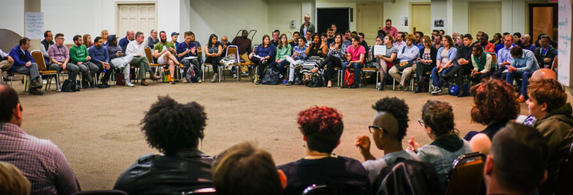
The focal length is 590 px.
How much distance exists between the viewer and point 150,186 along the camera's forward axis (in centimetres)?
240

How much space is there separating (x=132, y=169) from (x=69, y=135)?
171 inches

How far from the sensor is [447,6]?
1605cm

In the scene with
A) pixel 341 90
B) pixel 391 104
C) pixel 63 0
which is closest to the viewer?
pixel 391 104

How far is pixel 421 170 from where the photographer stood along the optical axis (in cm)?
246

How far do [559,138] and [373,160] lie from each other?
1120mm

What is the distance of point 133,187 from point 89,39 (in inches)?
436

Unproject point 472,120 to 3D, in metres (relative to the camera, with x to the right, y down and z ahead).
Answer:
(1.11, 0.14, 3.53)

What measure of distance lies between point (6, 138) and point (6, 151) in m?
0.06

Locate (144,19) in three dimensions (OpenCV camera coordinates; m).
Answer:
(-3.72, -2.04, 15.31)

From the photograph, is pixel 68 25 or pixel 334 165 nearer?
pixel 334 165

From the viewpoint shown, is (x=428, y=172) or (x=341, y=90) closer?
(x=428, y=172)

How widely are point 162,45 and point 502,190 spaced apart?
39.9ft

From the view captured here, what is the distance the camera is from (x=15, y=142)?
249cm

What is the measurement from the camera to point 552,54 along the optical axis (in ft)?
34.3

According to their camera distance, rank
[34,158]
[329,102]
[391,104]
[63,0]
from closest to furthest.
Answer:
1. [34,158]
2. [391,104]
3. [329,102]
4. [63,0]

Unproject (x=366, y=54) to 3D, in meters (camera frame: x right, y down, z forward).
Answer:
(1.67, -0.89, 12.23)

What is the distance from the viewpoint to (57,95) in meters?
10.2

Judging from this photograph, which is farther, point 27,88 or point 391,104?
point 27,88

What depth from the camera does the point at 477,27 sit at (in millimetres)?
18576

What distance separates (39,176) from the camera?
2452 millimetres

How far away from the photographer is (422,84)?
11.1m

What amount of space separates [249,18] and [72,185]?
15426 millimetres
